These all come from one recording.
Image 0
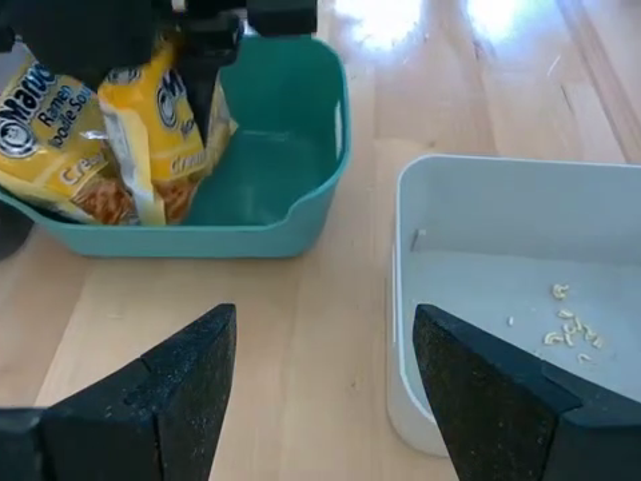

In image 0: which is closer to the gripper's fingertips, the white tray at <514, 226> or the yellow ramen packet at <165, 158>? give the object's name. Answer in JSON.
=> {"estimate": "yellow ramen packet"}
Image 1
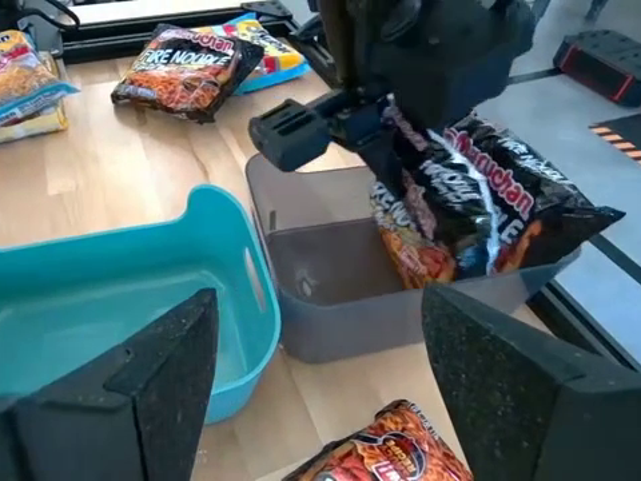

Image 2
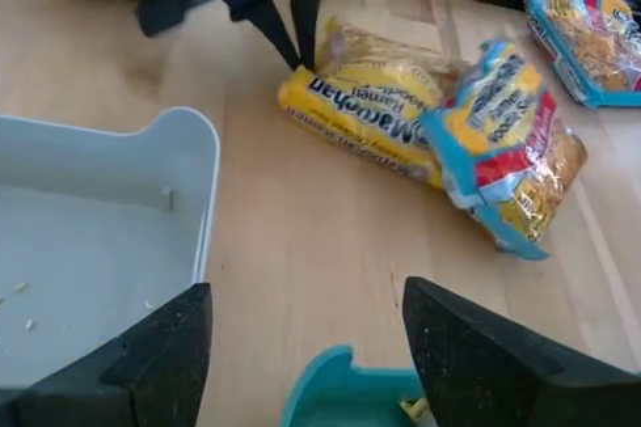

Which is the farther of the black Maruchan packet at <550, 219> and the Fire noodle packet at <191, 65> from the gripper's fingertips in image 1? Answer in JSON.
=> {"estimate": "Fire noodle packet"}
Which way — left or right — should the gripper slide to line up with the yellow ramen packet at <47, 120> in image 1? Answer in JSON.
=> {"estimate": "left"}
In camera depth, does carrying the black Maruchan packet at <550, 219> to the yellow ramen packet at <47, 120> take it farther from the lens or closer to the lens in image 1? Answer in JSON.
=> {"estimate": "farther"}
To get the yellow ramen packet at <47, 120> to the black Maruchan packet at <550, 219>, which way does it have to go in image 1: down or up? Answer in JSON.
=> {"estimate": "down"}
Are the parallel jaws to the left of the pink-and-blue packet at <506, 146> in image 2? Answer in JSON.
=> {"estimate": true}
